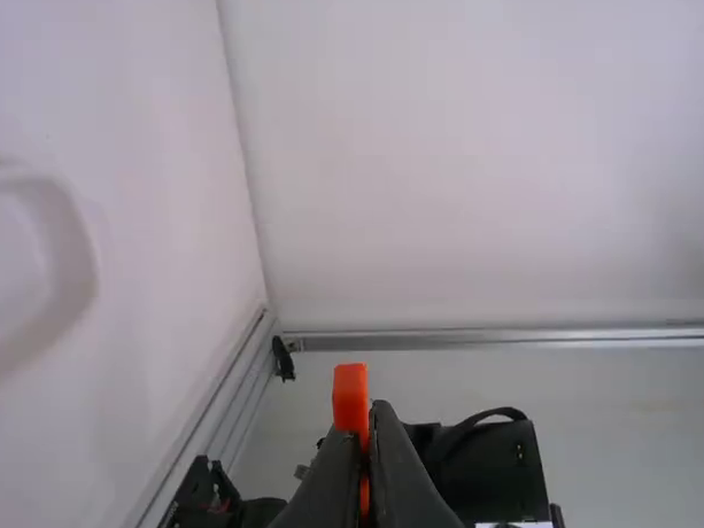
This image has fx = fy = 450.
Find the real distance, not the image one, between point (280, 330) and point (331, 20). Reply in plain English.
I get 25.1 inches.
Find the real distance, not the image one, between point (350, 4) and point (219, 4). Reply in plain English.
I get 9.4 inches.
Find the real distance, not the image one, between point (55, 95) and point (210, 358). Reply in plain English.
I get 17.2 inches.
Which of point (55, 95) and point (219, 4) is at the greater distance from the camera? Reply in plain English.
That would be point (219, 4).
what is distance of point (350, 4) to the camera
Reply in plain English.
I'd estimate 30.8 inches.
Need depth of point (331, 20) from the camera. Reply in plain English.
About 31.4 inches from the camera.
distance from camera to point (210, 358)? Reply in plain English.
Around 28.7 inches.
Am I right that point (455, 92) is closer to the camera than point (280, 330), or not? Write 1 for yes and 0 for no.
1
